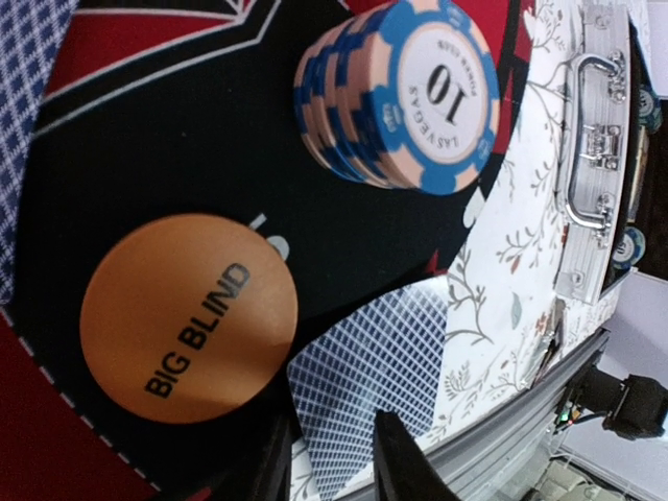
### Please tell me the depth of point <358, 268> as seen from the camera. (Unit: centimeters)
9.5

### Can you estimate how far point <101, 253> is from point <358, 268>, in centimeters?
6.3

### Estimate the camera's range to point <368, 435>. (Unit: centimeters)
11.8

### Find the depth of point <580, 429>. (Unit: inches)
22.2

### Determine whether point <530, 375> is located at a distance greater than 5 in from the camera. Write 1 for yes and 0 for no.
1

